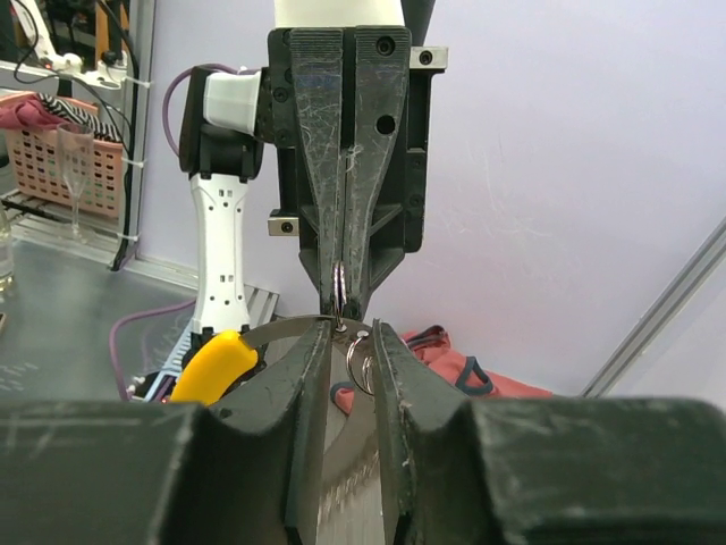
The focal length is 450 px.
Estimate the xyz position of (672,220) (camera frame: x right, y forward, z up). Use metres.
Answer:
(0.556, 0.777, 0.100)

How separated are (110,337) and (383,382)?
694 millimetres

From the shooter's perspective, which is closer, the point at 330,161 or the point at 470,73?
the point at 330,161

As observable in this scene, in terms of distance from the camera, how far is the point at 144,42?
0.65m

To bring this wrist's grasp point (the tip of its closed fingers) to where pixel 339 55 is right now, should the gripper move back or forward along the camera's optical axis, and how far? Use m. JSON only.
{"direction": "forward", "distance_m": 0.028}

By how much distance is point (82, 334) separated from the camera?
0.66m

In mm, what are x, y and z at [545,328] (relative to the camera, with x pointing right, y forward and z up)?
(382, 902, -104)

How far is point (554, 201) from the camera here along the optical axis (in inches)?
30.35

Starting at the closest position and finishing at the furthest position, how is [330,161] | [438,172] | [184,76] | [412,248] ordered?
[330,161]
[412,248]
[184,76]
[438,172]

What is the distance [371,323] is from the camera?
91.0cm

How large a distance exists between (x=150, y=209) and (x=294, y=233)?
0.68 meters

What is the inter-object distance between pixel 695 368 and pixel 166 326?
35.91 inches

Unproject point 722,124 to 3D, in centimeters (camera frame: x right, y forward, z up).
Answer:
(57.5, 69.5, 24.1)

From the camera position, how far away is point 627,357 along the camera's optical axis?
90.4 cm

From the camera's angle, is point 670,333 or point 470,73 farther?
point 670,333

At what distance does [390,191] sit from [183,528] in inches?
7.10

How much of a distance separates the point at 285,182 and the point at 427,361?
2.054 feet

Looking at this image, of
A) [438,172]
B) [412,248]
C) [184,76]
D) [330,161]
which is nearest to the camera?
[330,161]

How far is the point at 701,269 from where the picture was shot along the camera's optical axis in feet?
2.60

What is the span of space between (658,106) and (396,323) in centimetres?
57.4

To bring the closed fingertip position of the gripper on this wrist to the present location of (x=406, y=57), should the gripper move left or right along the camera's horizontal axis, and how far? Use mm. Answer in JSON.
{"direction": "right", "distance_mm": 22}

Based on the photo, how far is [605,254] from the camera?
816mm

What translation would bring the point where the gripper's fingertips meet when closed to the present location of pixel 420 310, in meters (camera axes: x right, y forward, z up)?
(0.129, 0.744, -0.048)

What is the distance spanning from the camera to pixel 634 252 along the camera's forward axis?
2.662 feet

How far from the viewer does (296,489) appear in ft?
0.22

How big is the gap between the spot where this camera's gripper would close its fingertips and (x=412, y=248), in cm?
8.0

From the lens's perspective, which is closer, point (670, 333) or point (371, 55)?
point (371, 55)
